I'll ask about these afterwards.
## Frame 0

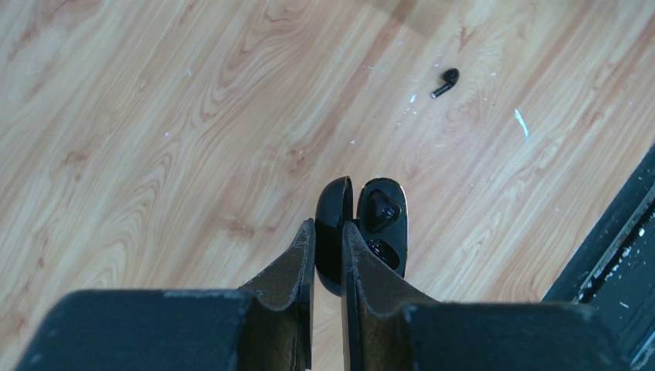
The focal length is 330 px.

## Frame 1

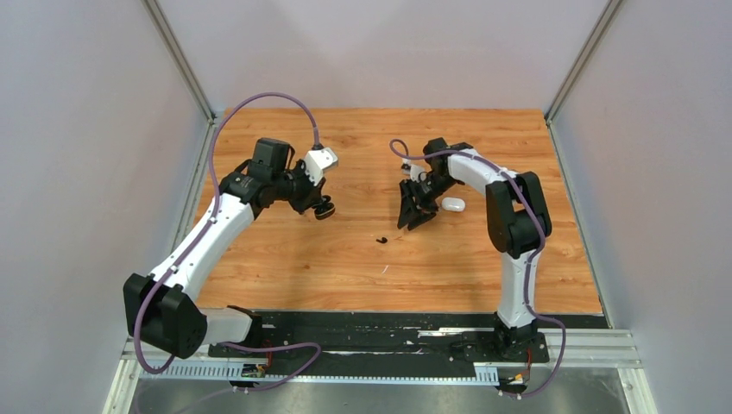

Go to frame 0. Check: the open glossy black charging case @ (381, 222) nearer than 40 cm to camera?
yes

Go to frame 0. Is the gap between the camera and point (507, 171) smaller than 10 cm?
no

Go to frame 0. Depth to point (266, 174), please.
about 32.8 cm

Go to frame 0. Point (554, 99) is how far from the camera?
about 31.3 cm

